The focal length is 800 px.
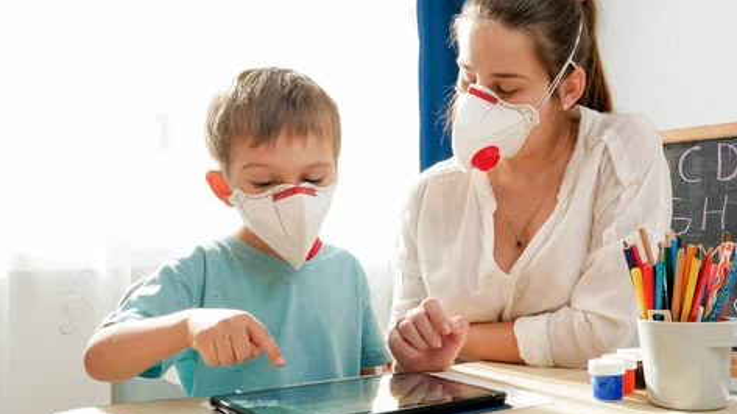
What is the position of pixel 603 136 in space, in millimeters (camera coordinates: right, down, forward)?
(407, -122, 1367)

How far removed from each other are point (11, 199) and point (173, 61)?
1.68 ft

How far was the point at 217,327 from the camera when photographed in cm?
77

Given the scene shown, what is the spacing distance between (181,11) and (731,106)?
4.74 feet

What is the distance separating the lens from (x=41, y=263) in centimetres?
188

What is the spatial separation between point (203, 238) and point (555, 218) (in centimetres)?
105

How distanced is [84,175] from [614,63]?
5.13 feet

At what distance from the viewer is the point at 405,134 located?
8.03 ft

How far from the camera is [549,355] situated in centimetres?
112

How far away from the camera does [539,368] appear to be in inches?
41.6

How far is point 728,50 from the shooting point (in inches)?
81.8

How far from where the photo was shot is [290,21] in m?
2.19

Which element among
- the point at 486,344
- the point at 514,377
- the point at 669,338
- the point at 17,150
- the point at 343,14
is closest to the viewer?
the point at 669,338

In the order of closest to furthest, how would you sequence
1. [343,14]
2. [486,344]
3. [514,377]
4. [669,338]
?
[669,338] → [514,377] → [486,344] → [343,14]

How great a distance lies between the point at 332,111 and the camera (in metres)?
1.09

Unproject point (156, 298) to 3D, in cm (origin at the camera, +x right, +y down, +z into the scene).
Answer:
(-25, 11, 96)

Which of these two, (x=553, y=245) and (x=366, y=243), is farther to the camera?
(x=366, y=243)

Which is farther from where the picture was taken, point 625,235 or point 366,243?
point 366,243

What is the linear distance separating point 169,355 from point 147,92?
1264 mm

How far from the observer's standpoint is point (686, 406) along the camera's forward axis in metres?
0.78

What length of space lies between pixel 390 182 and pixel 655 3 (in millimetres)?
926

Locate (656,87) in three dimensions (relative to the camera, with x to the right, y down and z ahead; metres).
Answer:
(0.84, -0.35, 2.29)

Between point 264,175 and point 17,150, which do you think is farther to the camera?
point 17,150
